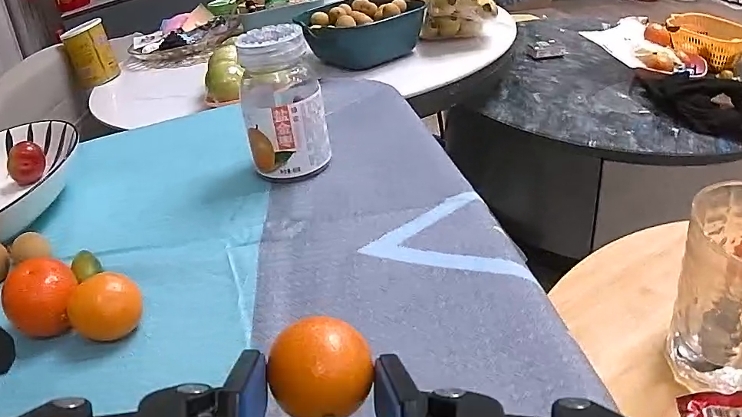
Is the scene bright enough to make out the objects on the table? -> Yes, the scene is well lit and the objects on the table are easy to make out.
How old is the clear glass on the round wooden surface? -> I can't tell how old the glass is from a photo.
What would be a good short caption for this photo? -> Gripper holding an orange over a table
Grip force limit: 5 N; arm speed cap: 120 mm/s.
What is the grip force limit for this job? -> 5 N
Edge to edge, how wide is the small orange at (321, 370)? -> 2.8cm
